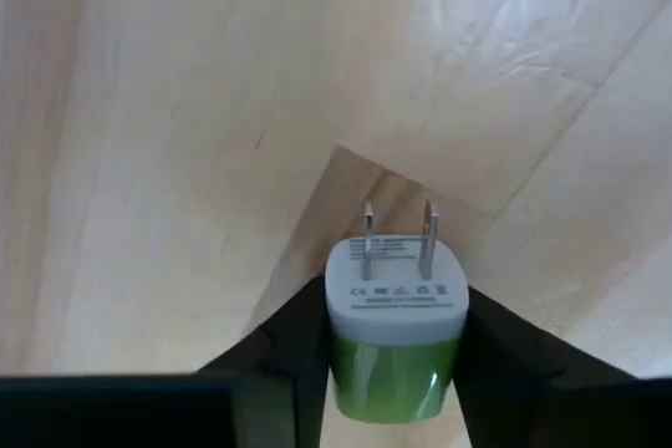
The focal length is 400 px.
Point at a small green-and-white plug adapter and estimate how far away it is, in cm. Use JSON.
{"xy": [395, 279], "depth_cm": 8.6}
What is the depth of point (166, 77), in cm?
8.0
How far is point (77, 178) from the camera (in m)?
0.090
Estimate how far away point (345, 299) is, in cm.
8.2
